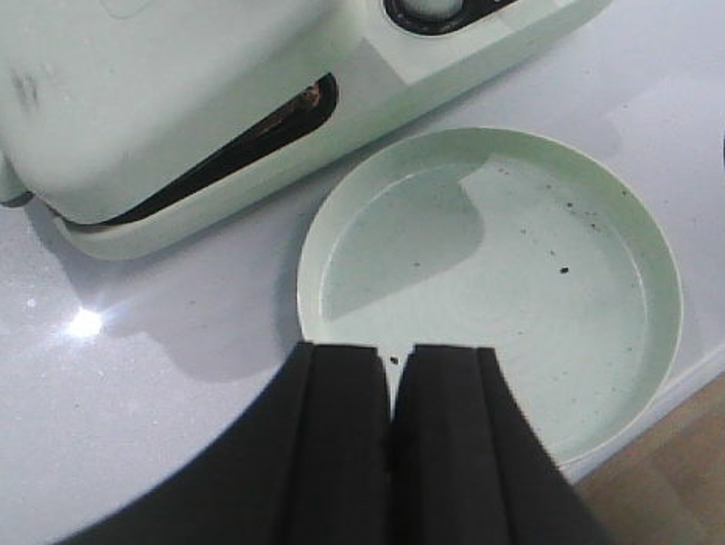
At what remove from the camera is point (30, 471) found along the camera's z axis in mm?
360

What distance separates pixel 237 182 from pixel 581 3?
0.694 feet

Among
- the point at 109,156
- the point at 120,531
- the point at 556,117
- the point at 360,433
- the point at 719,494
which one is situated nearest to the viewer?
the point at 120,531

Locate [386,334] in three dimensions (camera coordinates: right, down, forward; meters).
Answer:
(0.012, 0.030, 0.375)

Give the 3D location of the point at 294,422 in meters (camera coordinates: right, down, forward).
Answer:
(-0.008, 0.018, 0.092)

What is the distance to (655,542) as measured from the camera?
42.27 inches

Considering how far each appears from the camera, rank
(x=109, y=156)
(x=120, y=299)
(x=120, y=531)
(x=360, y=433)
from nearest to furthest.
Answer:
(x=120, y=531) < (x=360, y=433) < (x=109, y=156) < (x=120, y=299)

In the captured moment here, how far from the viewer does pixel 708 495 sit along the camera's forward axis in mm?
1098

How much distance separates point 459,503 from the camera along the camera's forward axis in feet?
0.259

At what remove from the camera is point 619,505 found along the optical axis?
1.100 m

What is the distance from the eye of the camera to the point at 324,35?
12.31 inches

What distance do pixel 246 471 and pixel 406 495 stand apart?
0.018m

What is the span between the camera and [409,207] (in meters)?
0.406

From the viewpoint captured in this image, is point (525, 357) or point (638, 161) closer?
point (525, 357)

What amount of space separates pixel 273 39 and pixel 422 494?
25.9 centimetres

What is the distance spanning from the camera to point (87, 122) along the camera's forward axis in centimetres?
31.1

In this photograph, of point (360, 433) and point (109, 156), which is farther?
point (109, 156)

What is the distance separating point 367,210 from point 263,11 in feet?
0.422

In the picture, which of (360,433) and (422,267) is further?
(422,267)

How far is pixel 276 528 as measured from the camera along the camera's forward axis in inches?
2.87

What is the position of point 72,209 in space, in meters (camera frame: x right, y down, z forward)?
(-0.120, -0.026, 0.321)

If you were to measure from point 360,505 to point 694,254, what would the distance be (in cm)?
35.9

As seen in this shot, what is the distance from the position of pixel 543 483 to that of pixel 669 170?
0.375 meters
